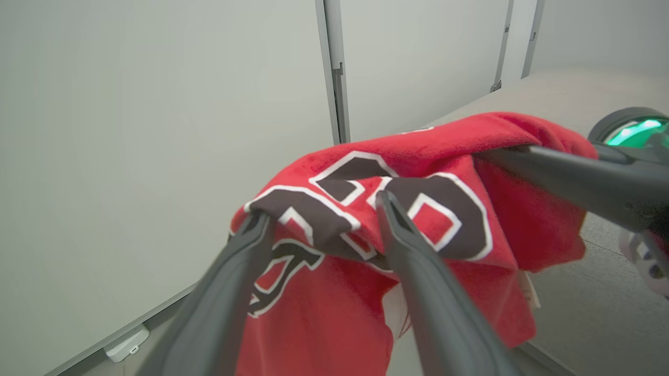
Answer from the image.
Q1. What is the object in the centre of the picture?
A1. A piece of fabric, apparently a jersey

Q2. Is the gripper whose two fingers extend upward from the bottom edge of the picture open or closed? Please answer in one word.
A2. Open

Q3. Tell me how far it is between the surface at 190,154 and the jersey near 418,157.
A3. About 570 mm

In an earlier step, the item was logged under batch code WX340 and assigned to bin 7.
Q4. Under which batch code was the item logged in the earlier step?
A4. The item was logged under batch code WX340.

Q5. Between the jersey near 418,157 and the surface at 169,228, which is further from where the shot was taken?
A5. The surface at 169,228

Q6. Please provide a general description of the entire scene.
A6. A piece of red fabric with black and white lettering hangs in front of the camera, with dark gripper fingers rising from the bottom edge and another dark arm reaching in from the right. Behind it are plain pale panels and a light grey surface, and a green glow is visible at the right edge.

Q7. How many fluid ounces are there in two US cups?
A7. 16 US fluid ounces

